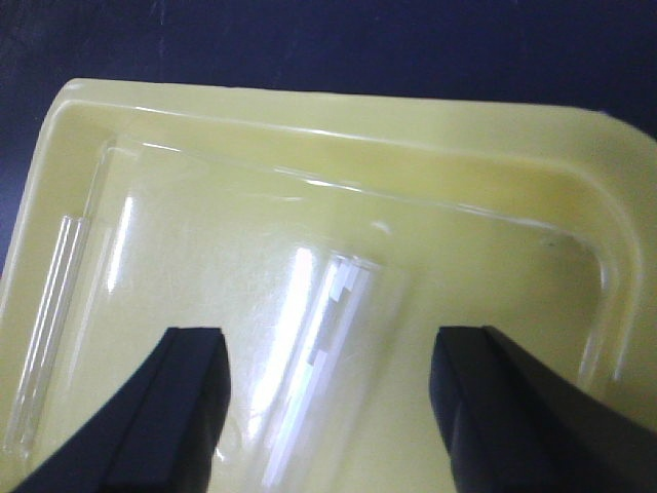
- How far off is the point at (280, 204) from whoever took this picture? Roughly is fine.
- 20 centimetres
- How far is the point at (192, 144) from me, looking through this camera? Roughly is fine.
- 23 centimetres
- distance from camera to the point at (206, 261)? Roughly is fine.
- 23 centimetres
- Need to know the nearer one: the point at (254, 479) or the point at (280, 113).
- The point at (280, 113)
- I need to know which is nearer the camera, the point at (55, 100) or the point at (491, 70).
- The point at (491, 70)
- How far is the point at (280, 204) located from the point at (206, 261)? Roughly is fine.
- 5 centimetres
